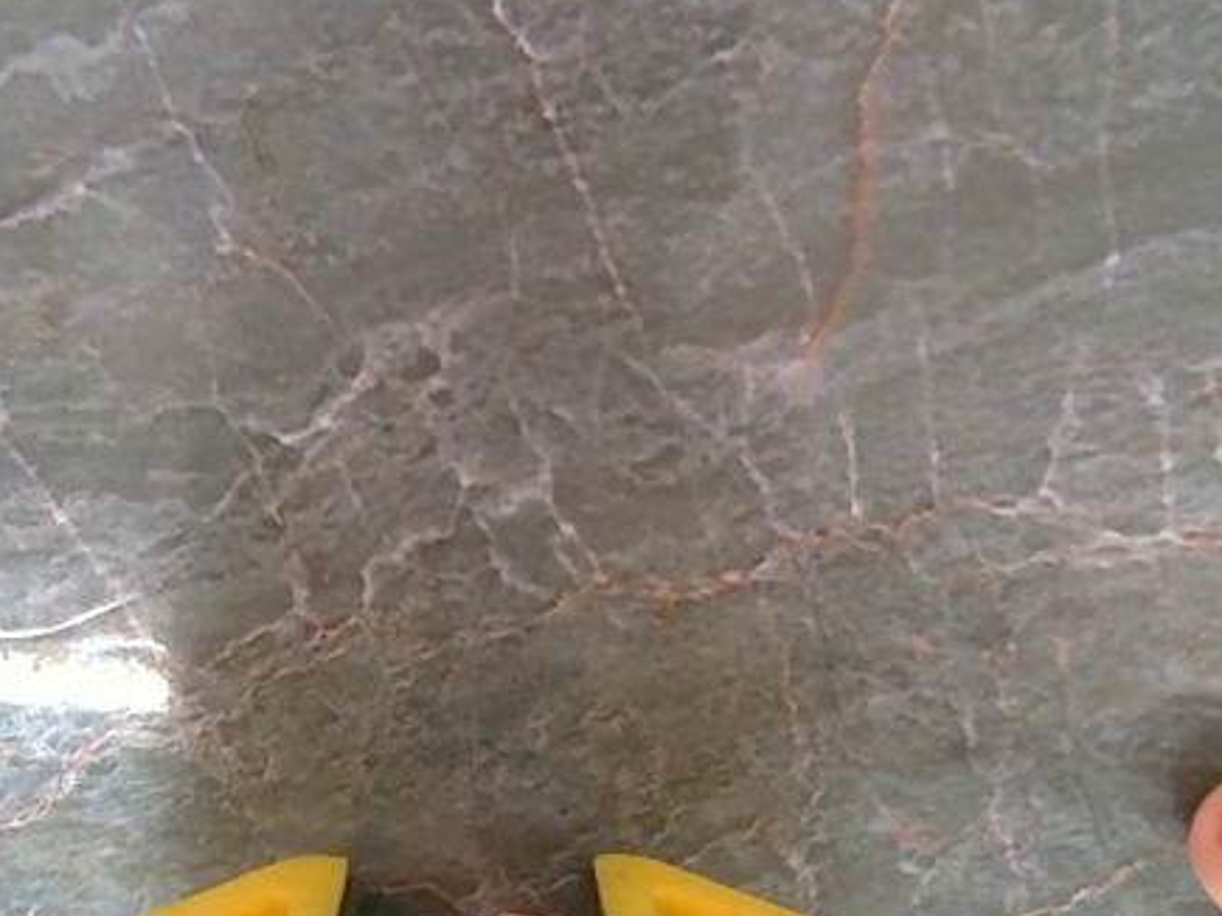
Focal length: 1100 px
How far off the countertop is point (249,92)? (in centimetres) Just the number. 0.0
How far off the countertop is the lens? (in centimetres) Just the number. 7.6
